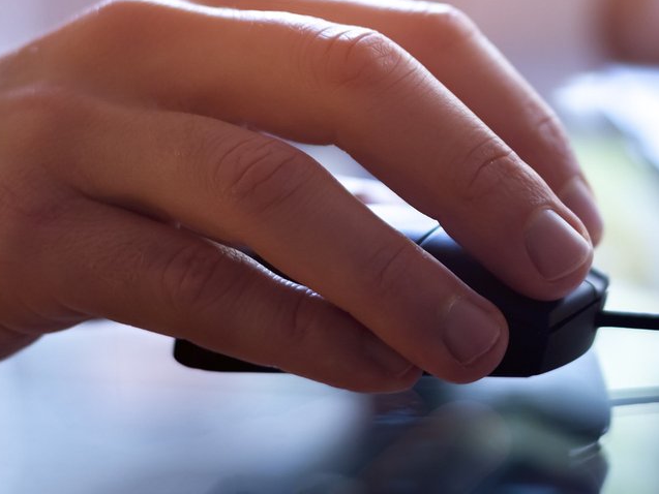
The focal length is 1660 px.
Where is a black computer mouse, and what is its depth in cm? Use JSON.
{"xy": [523, 314], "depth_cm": 36.8}
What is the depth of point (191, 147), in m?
0.38
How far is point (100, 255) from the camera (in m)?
0.38
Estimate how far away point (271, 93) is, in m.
0.39
